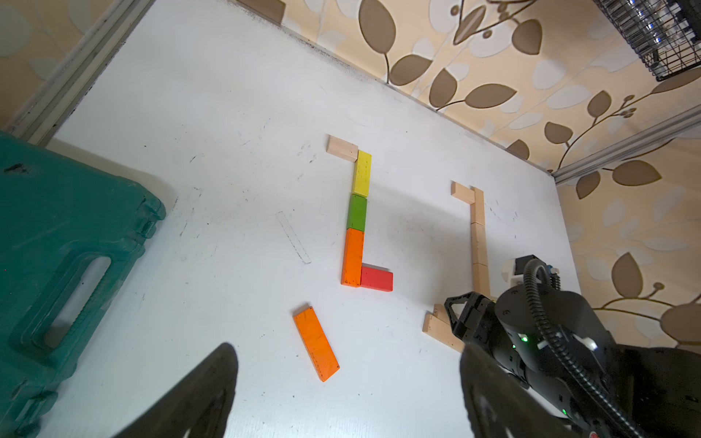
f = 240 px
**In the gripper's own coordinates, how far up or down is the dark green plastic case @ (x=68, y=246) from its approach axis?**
It's 4.0 centimetres down.

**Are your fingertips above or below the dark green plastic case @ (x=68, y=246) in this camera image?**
The fingertips appear below the dark green plastic case @ (x=68, y=246) in the camera image.

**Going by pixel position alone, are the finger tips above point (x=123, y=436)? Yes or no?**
Yes.

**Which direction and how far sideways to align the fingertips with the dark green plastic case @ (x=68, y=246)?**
Probably 27.0 centimetres left.

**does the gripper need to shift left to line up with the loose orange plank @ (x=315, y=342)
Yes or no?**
yes

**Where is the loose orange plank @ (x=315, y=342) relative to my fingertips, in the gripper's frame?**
You'd move 4.7 centimetres left, 21.2 centimetres down and 17.0 centimetres forward.

